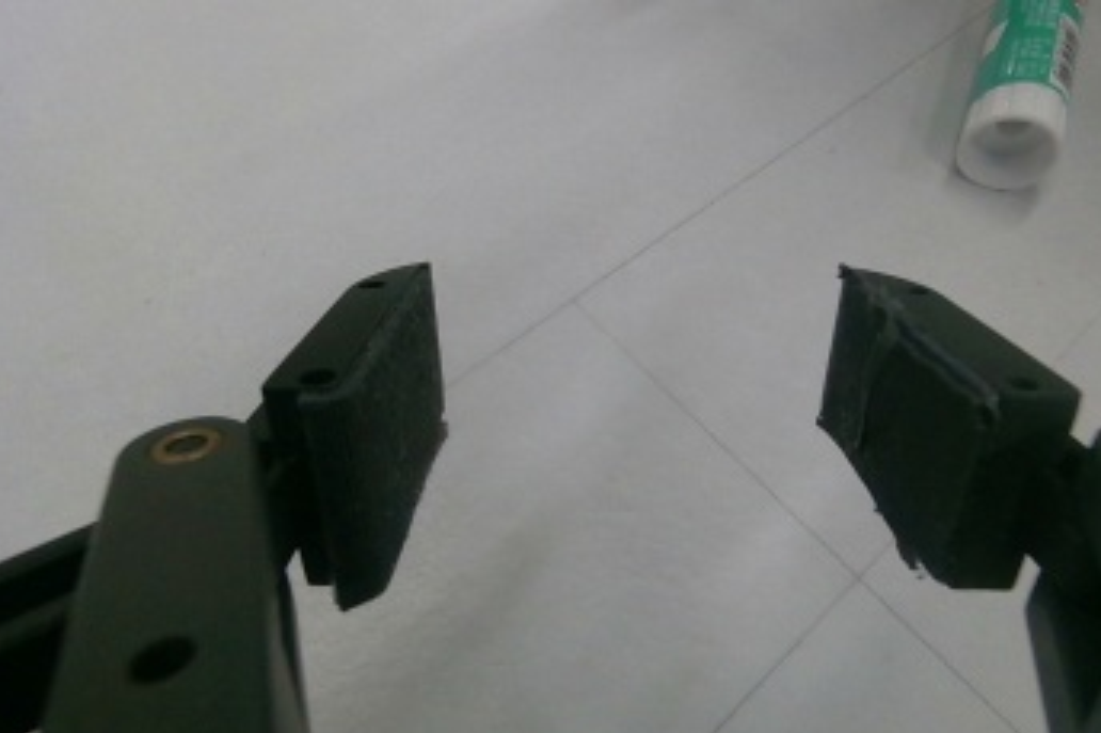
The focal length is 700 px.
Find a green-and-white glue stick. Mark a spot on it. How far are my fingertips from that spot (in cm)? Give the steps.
Where the fingertips would meet: pixel (619, 354), depth ≈ 10.8 cm
Green-and-white glue stick: pixel (1025, 75), depth ≈ 18.7 cm
Forward = object depth - fingertip depth = 18.7 - 10.8 = 7.9 cm
Right of the fingertips ≈ 11.3 cm
Down from the fingertips ≈ -7.9 cm
Straight-line distance = sqrt(forward^2 + right^2 + down^2) = sqrt(7.9^2 + 11.3^2 + (-7.9)^2) = 15.9 cm
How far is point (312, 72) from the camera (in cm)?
21.5
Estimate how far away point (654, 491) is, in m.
0.155
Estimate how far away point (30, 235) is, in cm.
18.1
